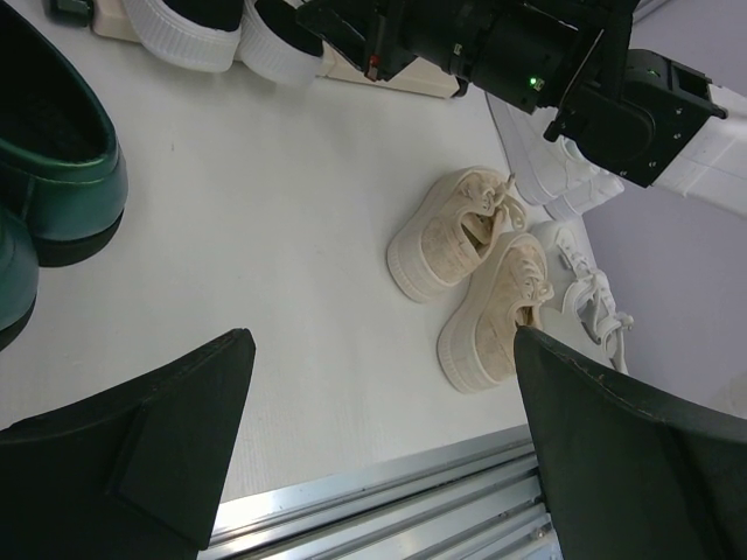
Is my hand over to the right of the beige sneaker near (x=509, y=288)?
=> no
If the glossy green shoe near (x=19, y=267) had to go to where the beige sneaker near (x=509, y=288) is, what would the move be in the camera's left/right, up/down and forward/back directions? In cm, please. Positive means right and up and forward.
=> (31.3, -1.5, 30.1)
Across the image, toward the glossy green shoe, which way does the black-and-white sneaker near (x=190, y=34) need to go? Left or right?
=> left
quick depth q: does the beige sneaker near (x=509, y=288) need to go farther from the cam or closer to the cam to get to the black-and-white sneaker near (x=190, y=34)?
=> closer
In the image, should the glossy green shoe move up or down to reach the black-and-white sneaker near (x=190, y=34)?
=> up
